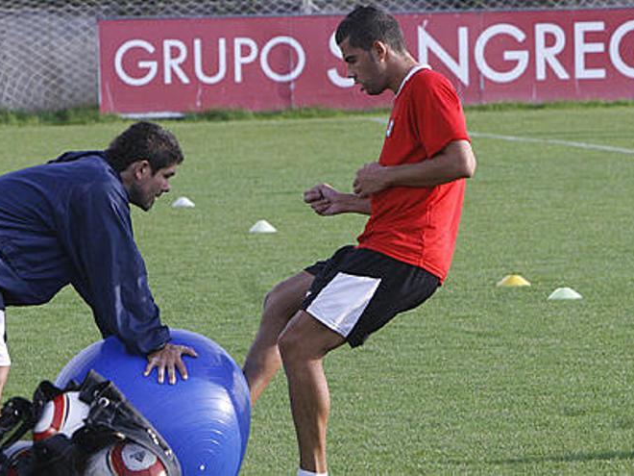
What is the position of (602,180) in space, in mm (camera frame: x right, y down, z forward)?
(3062, -618, 35998)

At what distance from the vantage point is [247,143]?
4551 centimetres

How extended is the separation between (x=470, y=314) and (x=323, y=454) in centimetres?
787

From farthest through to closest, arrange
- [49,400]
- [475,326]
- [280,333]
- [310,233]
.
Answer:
[310,233], [475,326], [280,333], [49,400]

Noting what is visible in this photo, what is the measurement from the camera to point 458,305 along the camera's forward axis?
72.3ft

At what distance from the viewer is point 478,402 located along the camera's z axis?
16.5 metres

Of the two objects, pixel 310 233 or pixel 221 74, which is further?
pixel 221 74

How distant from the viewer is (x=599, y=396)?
16.6 m

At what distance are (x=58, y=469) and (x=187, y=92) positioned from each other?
134ft

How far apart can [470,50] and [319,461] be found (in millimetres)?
39507

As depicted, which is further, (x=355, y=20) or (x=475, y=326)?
(x=475, y=326)

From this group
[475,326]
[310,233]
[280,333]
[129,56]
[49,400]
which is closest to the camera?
[49,400]

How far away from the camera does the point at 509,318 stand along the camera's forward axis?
20.9 meters

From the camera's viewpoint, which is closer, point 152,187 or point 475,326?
point 152,187

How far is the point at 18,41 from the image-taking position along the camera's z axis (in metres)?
54.6

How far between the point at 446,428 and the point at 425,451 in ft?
2.75

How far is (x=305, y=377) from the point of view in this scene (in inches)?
527

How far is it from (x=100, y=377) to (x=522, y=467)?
8.05ft

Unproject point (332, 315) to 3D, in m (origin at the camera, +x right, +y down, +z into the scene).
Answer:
(0.06, 0.31, 13.25)

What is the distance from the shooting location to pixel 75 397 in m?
12.1

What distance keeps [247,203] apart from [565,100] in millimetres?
21021

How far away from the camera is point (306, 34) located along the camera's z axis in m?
52.3

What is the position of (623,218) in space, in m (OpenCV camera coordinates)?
(2.74, -0.17, 30.02)
